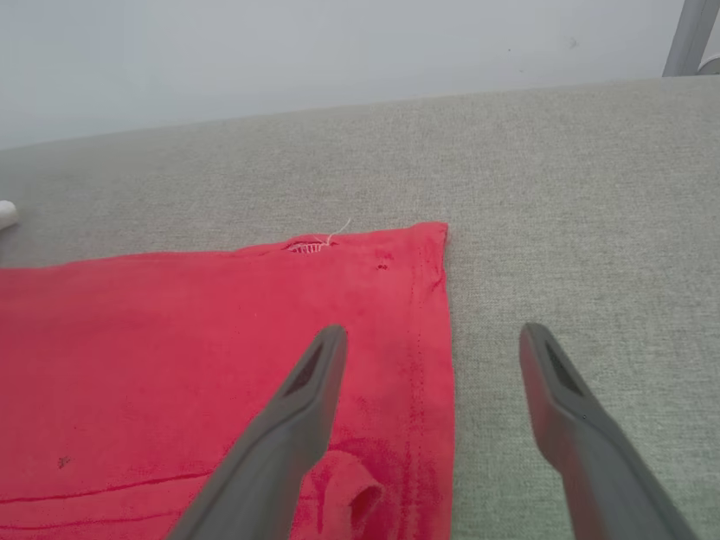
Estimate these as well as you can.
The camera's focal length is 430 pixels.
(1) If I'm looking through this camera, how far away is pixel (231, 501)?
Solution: Looks like 67 mm.
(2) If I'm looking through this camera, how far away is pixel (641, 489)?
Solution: Looks like 60 mm.
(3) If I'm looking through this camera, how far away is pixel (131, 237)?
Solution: Looks like 292 mm.
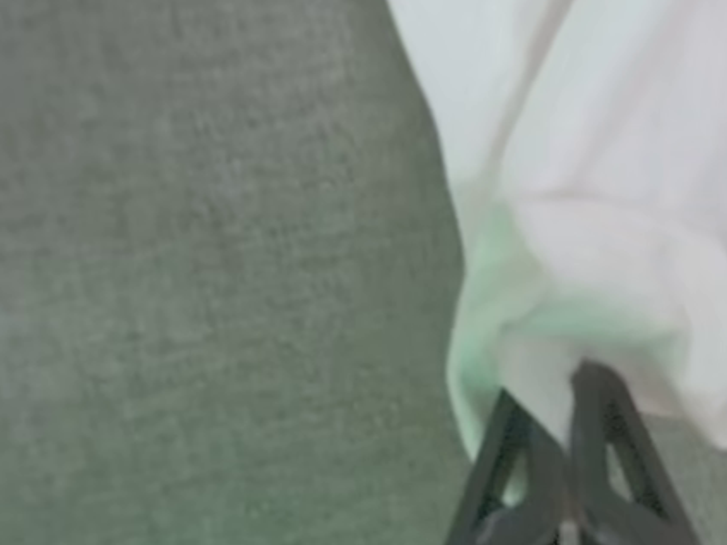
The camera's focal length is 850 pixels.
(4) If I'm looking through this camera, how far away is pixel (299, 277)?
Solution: Looks like 118 mm.
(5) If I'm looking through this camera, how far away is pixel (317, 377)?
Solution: Looks like 118 mm.
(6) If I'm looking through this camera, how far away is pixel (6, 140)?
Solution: Looks like 121 mm.
